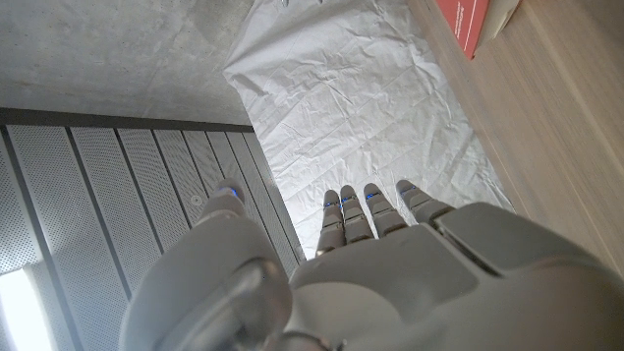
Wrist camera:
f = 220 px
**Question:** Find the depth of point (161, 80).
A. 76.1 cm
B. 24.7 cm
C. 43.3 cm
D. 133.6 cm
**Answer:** D

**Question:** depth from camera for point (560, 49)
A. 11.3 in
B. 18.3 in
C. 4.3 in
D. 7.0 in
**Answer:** D

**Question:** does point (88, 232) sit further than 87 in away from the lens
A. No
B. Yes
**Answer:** A

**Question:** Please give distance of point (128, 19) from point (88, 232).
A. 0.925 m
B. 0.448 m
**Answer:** A

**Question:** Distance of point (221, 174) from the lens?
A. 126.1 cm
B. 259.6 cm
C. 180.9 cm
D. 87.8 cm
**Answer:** C

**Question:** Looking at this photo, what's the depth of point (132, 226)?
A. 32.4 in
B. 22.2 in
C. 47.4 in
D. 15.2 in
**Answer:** C

